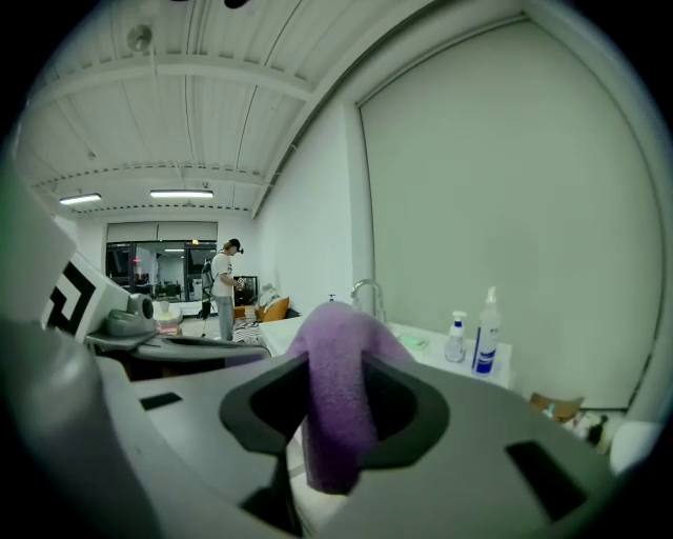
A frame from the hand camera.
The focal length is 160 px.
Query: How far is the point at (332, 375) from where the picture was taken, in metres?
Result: 0.086m
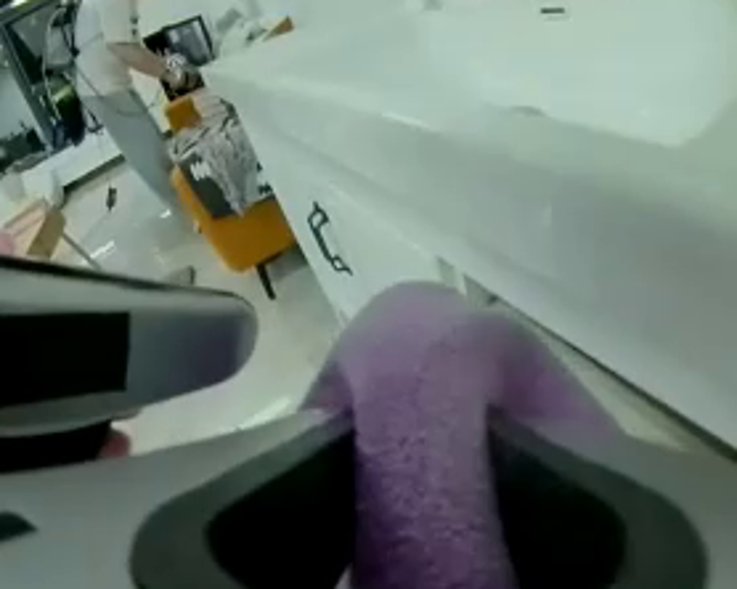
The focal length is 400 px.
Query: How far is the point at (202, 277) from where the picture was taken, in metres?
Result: 1.669m
